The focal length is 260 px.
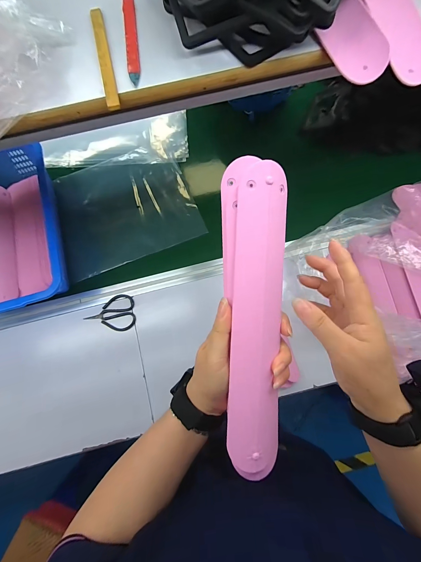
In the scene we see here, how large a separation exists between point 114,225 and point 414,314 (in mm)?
724

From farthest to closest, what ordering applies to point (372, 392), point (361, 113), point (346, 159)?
point (346, 159) > point (361, 113) > point (372, 392)

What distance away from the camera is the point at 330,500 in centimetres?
24.2

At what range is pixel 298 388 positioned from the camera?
54.2cm

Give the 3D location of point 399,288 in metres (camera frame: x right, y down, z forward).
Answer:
(0.414, 0.016, 0.568)

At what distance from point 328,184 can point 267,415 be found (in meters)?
0.738

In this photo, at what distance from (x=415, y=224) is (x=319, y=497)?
2.087 feet

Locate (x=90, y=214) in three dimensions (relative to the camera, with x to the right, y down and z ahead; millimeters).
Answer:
(-317, -176, 680)

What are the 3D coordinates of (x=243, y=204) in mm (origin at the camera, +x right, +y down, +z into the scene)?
(31, -72, 244)

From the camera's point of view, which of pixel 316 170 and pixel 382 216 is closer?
pixel 382 216

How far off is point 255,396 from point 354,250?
19.49 inches

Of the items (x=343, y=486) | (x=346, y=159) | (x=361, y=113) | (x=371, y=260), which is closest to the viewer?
(x=343, y=486)

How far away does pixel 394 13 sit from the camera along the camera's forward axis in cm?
29.6

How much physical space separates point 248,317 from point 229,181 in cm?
13.6

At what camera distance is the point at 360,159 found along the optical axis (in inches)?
28.95

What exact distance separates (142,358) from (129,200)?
40.7 cm

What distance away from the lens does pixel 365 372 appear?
0.222 meters

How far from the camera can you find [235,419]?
26.2 cm

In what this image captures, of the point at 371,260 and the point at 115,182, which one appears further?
the point at 115,182

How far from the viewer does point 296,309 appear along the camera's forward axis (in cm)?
25.3

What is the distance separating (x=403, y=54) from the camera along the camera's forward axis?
0.291m

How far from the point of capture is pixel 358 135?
705 millimetres

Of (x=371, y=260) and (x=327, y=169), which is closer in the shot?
(x=371, y=260)
